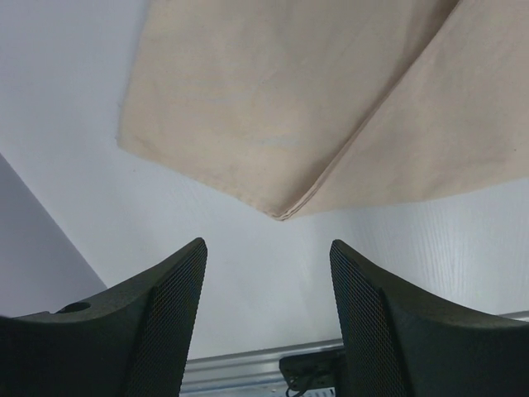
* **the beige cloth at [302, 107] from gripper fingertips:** 14.7 cm
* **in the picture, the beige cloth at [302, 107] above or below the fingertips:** above
